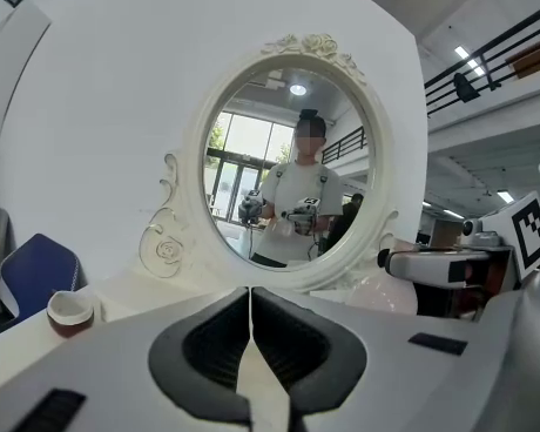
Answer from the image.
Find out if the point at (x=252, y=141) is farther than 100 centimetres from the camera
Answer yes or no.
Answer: no
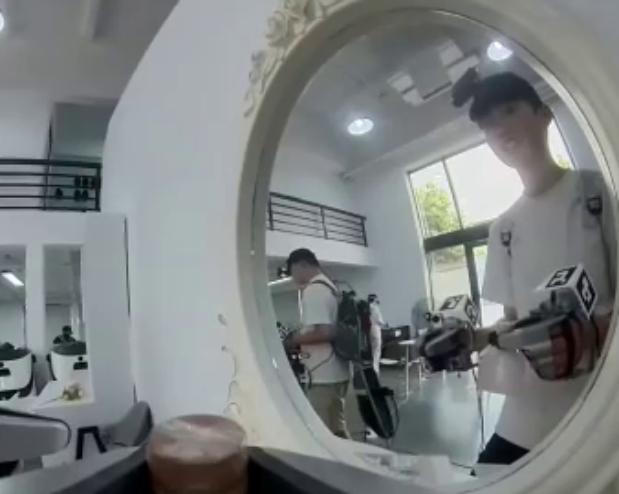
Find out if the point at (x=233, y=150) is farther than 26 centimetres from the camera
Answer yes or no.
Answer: yes
